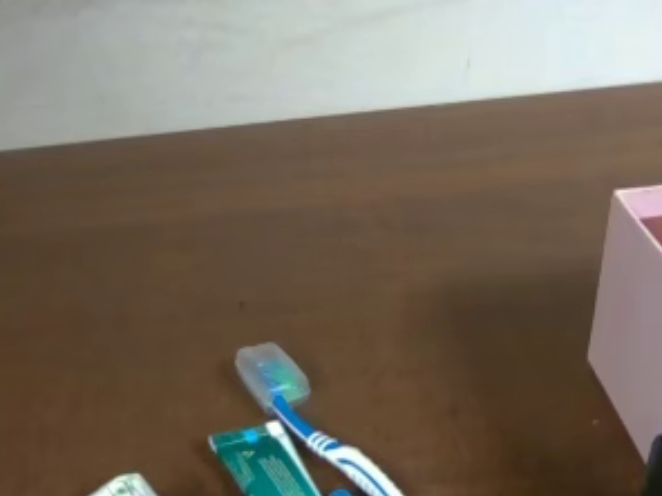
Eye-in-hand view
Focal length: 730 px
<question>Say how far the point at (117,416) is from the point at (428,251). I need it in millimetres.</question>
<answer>203 mm</answer>
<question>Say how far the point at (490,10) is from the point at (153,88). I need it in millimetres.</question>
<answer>279 mm</answer>
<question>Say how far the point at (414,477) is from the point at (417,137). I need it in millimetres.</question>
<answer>324 mm</answer>
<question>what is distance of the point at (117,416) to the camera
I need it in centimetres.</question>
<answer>34.5 cm</answer>
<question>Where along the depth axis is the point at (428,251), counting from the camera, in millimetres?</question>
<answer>442 mm</answer>
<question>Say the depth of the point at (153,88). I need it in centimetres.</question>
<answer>58.9 cm</answer>
